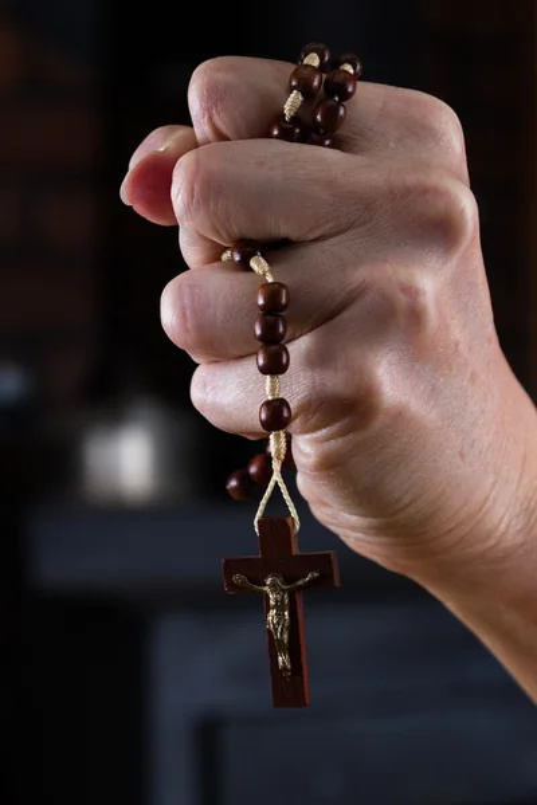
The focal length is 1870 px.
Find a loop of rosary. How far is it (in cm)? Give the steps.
Position in the image: (275, 408)
Edges: (275, 703), (313, 43)
Span in pixels = √((313 - 275)² + (703 - 43)²) = 661 px
Actual span ≈ 15.7 cm
Distance from the camera = focal length · actual span / span in pixels = 1870 · 15.7 / 661 = 44.4 cm
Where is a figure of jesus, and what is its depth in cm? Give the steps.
Position in the image: (278, 609)
Edges: (271, 573), (287, 675)
Span in pixels = √((287 - 271)² + (675 - 573)²) = 103 px
Actual span ≈ 2.5 cm
Distance from the camera = focal length · actual span / span in pixels = 1870 · 2.5 / 103 = 45.4 cm
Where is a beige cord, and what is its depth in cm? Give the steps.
Position in the image: (274, 436)
Edges: (255, 256), (296, 530)
Span in pixels = √((296 - 255)² + (530 - 256)²) = 277 px
Actual span ≈ 6.2 cm
Distance from the camera = focal length · actual span / span in pixels = 1870 · 6.2 / 277 = 41.9 cm
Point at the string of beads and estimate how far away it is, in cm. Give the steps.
Position in the image: (278, 293)
Edges: (254, 526), (318, 43)
Span in pixels = √((318 - 254)² + (526 - 43)²) = 487 px
Actual span ≈ 10.9 cm
Distance from the camera = focal length · actual span / span in pixels = 1870 · 10.9 / 487 = 41.9 cm
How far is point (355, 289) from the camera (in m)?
0.419
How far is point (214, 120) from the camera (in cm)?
42.1
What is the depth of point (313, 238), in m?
0.420
